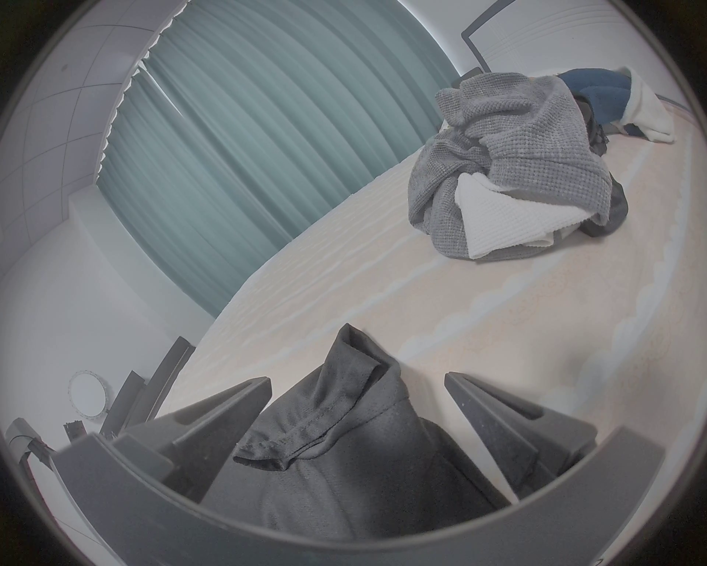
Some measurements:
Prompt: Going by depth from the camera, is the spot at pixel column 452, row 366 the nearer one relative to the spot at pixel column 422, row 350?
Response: Yes.

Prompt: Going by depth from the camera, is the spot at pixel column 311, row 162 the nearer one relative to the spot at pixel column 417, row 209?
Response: No.

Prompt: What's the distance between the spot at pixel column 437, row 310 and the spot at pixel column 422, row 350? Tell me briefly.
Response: They're about 34 millimeters apart.

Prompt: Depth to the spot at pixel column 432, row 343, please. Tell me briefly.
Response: I'd estimate 122 millimeters.

